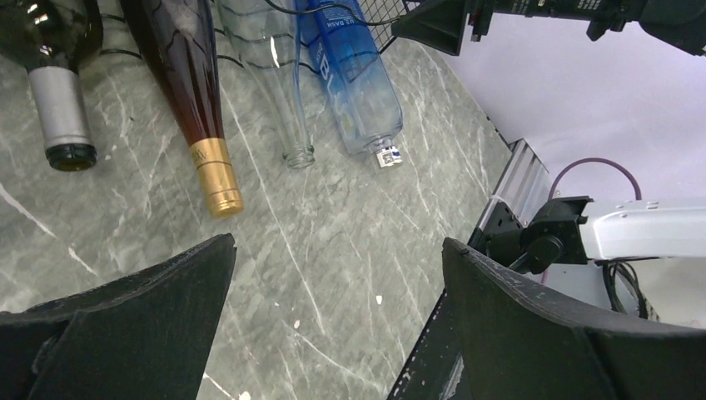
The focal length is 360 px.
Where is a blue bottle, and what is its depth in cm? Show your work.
Position in the image: (356, 83)
Endpoints: (329, 98), (387, 75)
Span in the image = √((387 − 329)² + (98 − 75)²) = 62 px
True span ≈ 7.4 cm
Depth = focal length × true span ÷ span in the image = 360 × 7.4 ÷ 62 = 43.0 cm
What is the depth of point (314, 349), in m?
0.359
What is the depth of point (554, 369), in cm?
6.7
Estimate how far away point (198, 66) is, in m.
0.305
